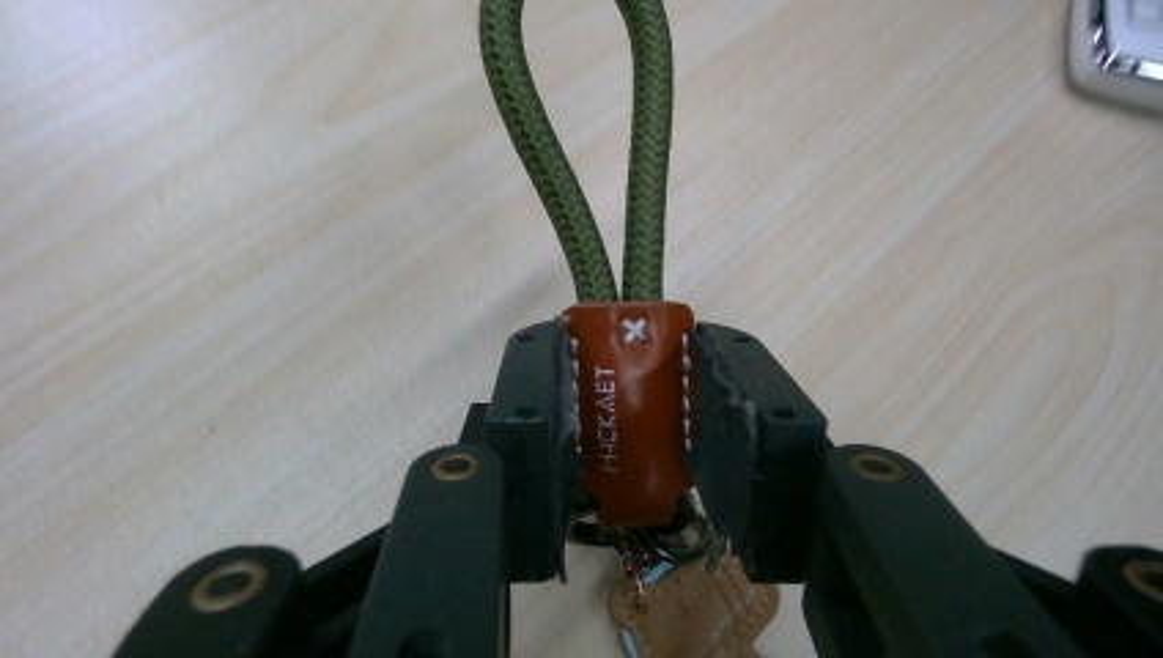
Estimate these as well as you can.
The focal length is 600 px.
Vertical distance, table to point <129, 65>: 0 inches.
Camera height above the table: 5 inches.
